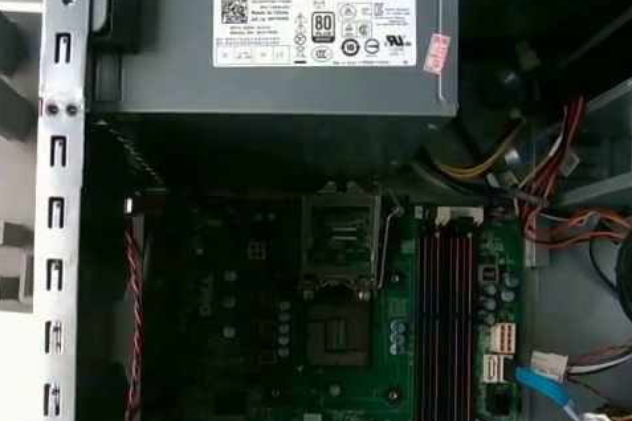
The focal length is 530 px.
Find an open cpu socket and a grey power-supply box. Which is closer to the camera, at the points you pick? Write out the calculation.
Open cpu socket: pixel (335, 335), depth ≈ 33.6 cm
Grey power-supply box: pixel (278, 32), depth ≈ 20.0 cm
Compare the depths: 20.0 < 33.6
Closer: grey power-supply box
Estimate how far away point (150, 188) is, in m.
0.341
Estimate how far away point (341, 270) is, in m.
0.330
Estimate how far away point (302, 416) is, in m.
0.336
